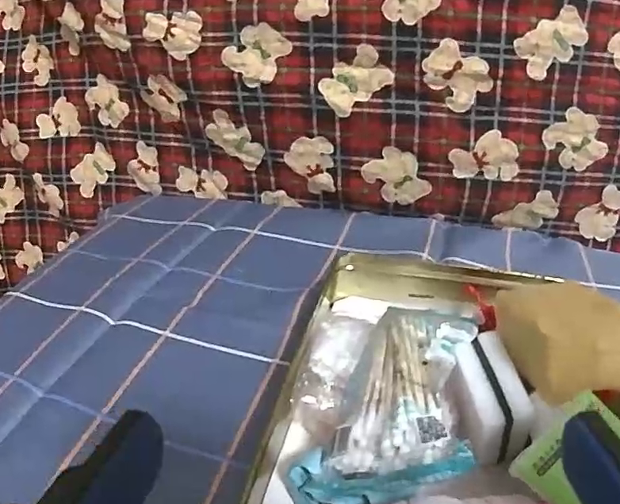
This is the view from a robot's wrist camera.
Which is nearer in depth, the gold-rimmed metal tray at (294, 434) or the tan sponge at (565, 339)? The tan sponge
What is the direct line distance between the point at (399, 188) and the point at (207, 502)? 15.6 in
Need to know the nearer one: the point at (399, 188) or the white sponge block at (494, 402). The white sponge block at (494, 402)
